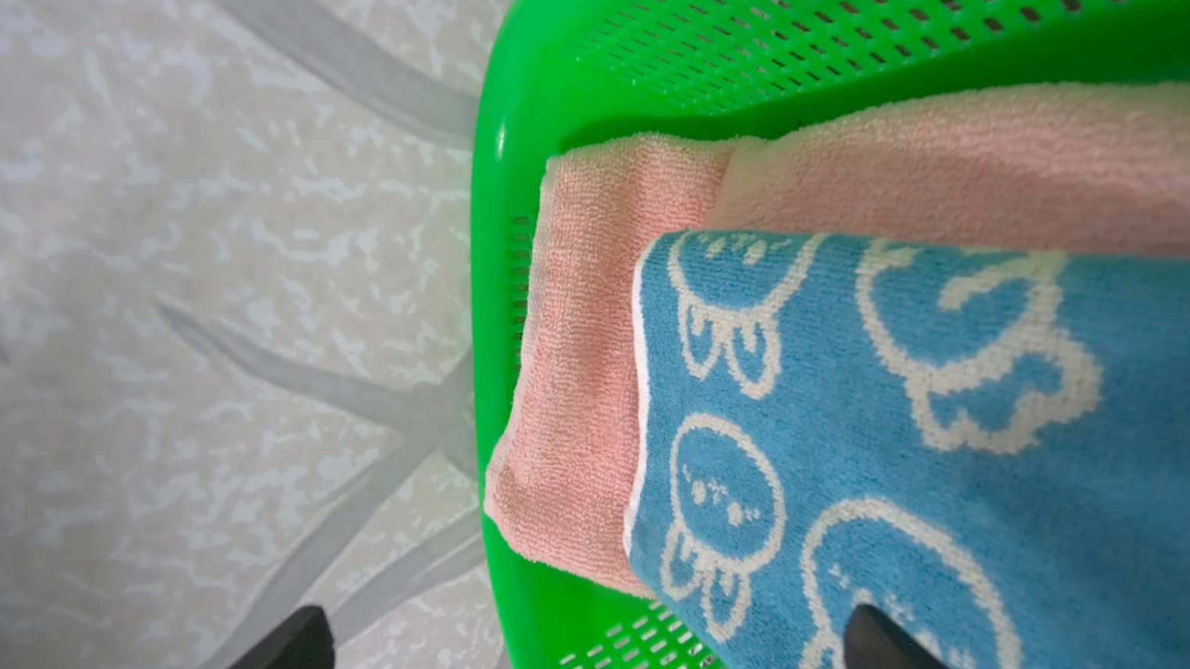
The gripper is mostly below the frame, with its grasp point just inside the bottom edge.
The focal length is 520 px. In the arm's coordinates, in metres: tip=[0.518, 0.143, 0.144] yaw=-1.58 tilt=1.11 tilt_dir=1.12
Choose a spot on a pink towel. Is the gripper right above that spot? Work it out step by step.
Pink towel: at (1171, 171)
Spot straight below the gripper: (850, 545)
Offset right in the image ≈ 0.049 m
Offset up in the image ≈ 0.077 m
Image right, in the arm's axes = (cos(yaw), sin(yaw)) = (cos(-1.58), sin(-1.58)) = (-0.009, -1.000)
Image up, in the arm's axes = (-sin(yaw), cos(yaw)) = (1.000, -0.009)
Move = offset right × image right + offset up × image up = 0.049 × (-0.009, -1.000) + 0.077 × (1.000, -0.009) = (0.077, -0.050) m
Goal = tip + move = (0.518, 0.143) + (0.077, -0.050) = (0.595, 0.093) m
Length of the move = √(0.077² + (-0.050)²) = 0.092 m
Lined up (within 0.02 m)? 0.092 ≥ 0.02, so no
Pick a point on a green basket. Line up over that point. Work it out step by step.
Green basket: at (732, 7)
Spot straight below the gripper: (850, 545)
Offset right in the image ≈ -0.026 m
Offset up in the image ≈ 0.129 m
Image right, in the arm's axes = (cos(yaw), sin(yaw)) = (cos(-1.58), sin(-1.58)) = (-0.009, -1.000)
Image up, in the arm's axes = (-sin(yaw), cos(yaw)) = (1.000, -0.009)
Move = offset right × image right + offset up × image up = -0.026 × (-0.009, -1.000) + 0.129 × (1.000, -0.009) = (0.129, 0.025) m
Goal = tip + move = (0.518, 0.143) + (0.129, 0.025) = (0.647, 0.168) m
Length of the move = √(0.129² + 0.025²) = 0.131 m
Lined up already (within 0.02 m)? 0.131 ≥ 0.02, so no
